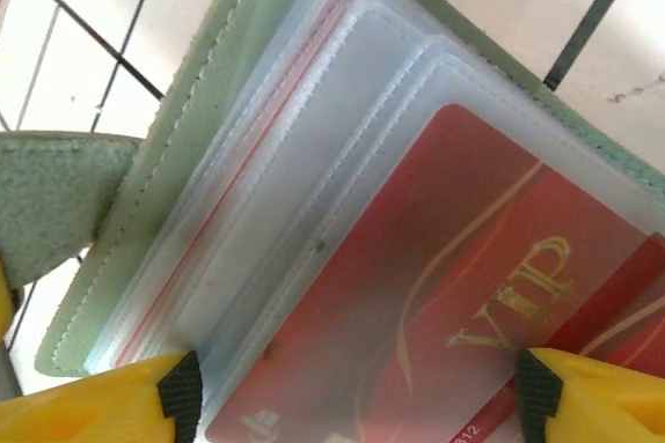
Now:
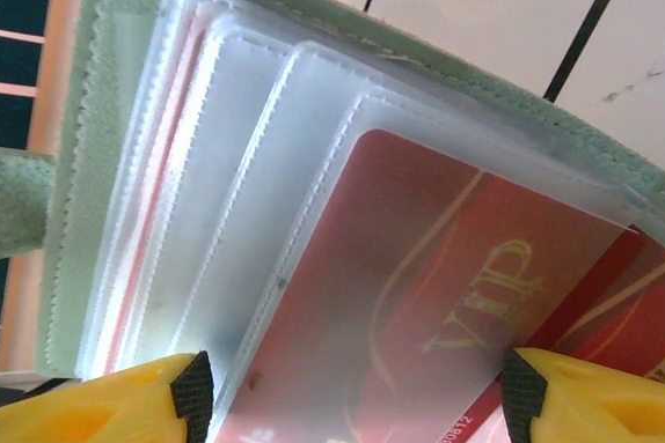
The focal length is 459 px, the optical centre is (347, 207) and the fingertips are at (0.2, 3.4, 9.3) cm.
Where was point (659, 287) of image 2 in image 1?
out of view
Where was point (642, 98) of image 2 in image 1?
[652, 103]
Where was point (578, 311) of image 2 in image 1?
[606, 320]
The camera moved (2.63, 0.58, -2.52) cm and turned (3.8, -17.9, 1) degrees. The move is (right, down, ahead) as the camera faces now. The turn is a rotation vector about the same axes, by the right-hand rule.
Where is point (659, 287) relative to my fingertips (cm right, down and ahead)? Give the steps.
Same point in image 1: out of view, so can't triangulate
Estimated depth ≈ 8.0 cm
Right of the camera = (x − centre x) × depth ÷ focal length = (659 − 347) × 8.0 ÷ 459 = 5.4 cm
Down from the camera = (y − centre y) × depth ÷ focal length = (287 − 207) × 8.0 ÷ 459 = 1.4 cm
Offset = (right, down, depth) − fingertips = (5.4, 1.4, 8.0) − (0.2, 3.4, 9.3) = (5.2, -2.0, -1.3) cm
Is that point where the fingertips would close? no
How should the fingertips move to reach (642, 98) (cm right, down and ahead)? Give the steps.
Same point in image 1: (652, 103)
Lens distortion: small
Corrected for the turn = (652, 103) rotated by (-3.8, 17.9, -1) degrees = (913, 97)
Disparity in x = 913 − 642 = 271 px
Pixels from centre = 913 − 347 = 566 px
Depth = (focal length × move right − pixels from centre × move ahead) ÷ disparity = (459 × 2.63 − 566 × (-2.52)) ÷ 271 = (1207.17 − (-1426.32)) ÷ 271 = 2633.49 ÷ 271 = 9.7 cm
Right of the camera = (x − centre x) × depth ÷ focal length = (642 − 347) × 9.7 ÷ 459 = 6.2 cm
Down from the camera = (y − centre y) × depth ÷ focal length = (98 − 207) × 9.7 ÷ 459 = -2.3 cm
Offset = (right, down, depth) − fingertips = (6.2, -2.3, 9.7) − (0.2, 3.4, 9.3) = (6.0, -5.7, 0.4) cm
Is that point where the fingertips would close? no
